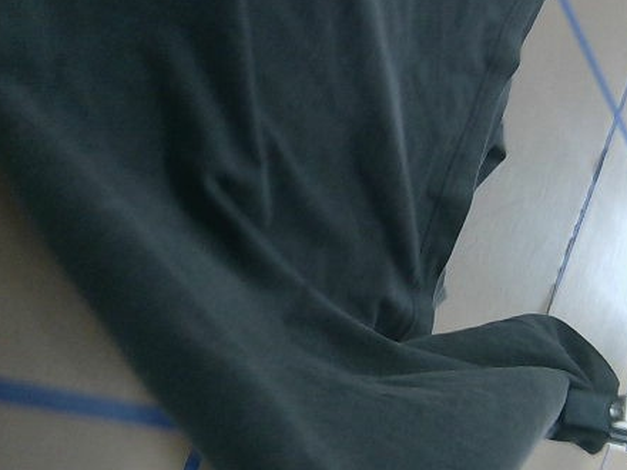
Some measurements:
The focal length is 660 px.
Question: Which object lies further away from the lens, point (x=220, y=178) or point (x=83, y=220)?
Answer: Looks like point (x=220, y=178).

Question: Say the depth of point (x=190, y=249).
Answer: Somewhere near 30.3 centimetres.

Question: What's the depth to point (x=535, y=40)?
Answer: That's 53.5 centimetres.

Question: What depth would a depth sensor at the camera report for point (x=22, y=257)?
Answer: I'd say 26.8 centimetres.

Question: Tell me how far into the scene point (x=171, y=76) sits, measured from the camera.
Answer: Looks like 28.8 centimetres.

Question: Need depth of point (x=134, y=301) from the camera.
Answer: It's about 26.3 centimetres away.

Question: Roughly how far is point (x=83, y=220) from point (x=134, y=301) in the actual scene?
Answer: approx 3.6 centimetres

